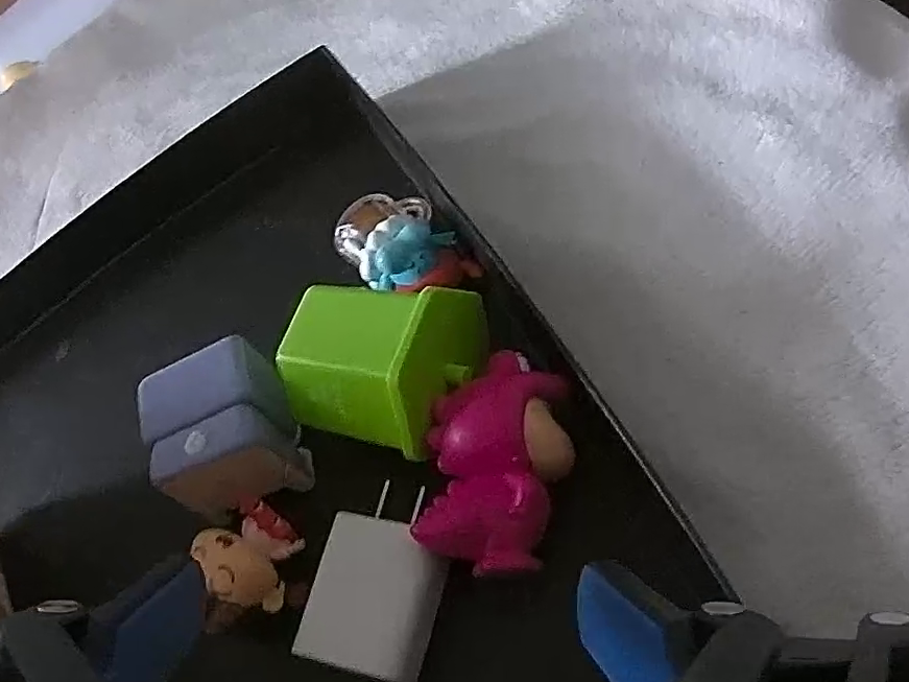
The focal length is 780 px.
Query: If the arm was aimed at the grey-blue block at column 212, row 425 but stopped at the white charger plug at column 368, row 613, on which side of its target did it miss, right or left?
Options: left | right
Result: right
Query: Suppose a sheet of paper hides the photo's left half. Would most of the grey-blue block at column 212, row 425 be hidden?
Options: no | yes
Result: yes
